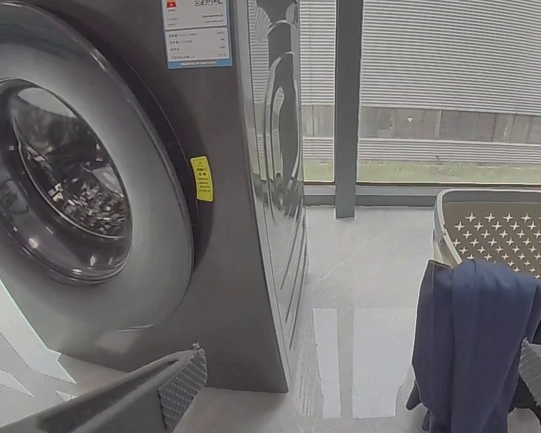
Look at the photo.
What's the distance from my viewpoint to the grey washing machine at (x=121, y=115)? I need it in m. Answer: ~0.313 metres
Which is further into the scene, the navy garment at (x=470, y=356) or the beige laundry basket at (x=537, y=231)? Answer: the beige laundry basket
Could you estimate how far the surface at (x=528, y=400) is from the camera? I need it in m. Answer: ~0.422 metres
